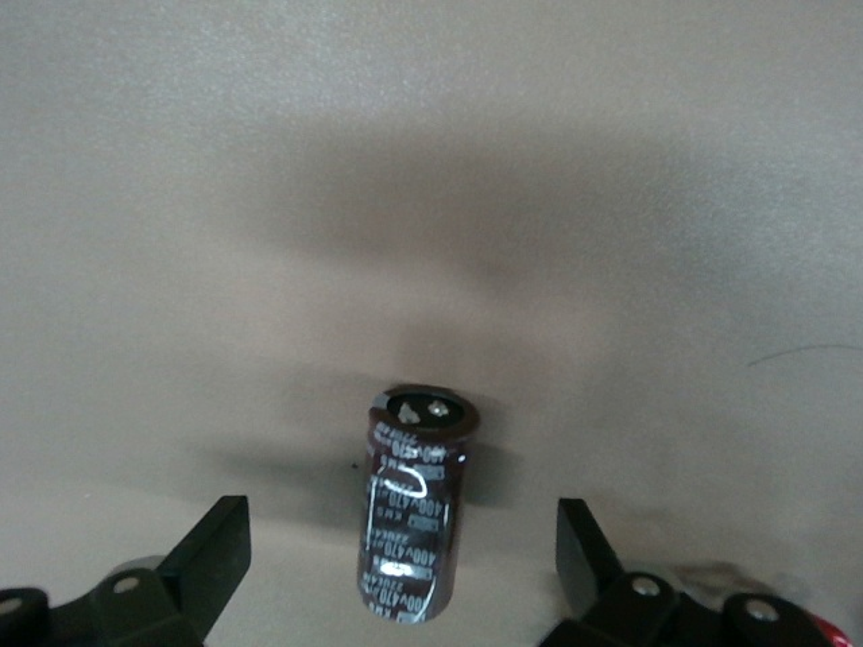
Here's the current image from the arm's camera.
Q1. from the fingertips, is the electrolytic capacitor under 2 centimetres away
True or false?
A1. False.

